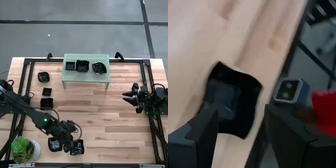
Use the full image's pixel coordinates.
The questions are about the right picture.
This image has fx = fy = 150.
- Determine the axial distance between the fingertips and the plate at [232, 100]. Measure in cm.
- 11.8 cm
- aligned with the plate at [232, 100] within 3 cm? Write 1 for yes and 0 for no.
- 0
